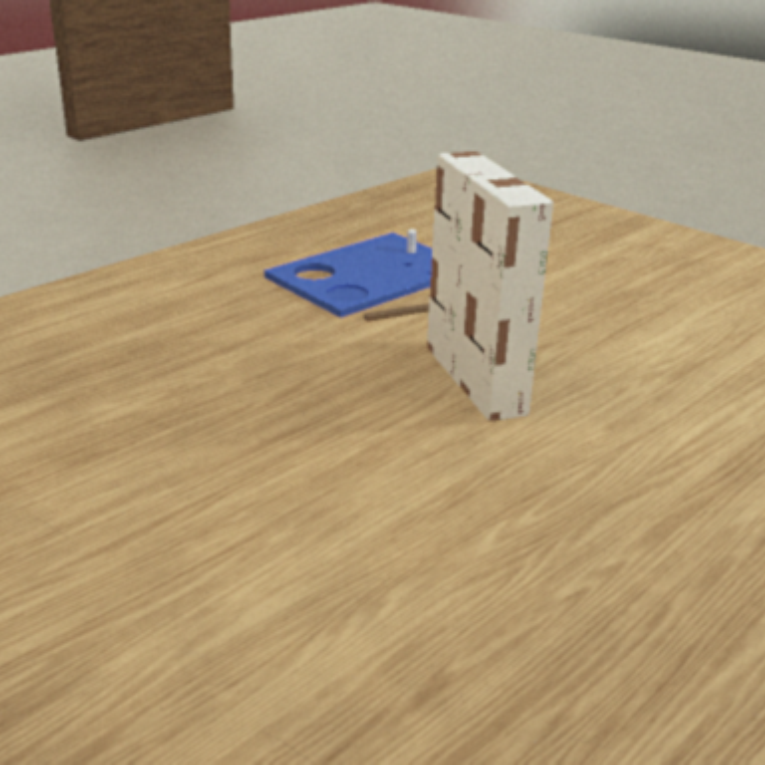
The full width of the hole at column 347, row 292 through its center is 4.0 centimeters.
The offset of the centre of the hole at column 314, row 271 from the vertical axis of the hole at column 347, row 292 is 6.2 centimeters.
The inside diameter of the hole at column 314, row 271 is 4.2 centimeters.
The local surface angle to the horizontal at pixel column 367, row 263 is 0°.
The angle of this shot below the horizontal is 29°.
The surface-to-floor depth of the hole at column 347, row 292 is 0.3 centimeters.
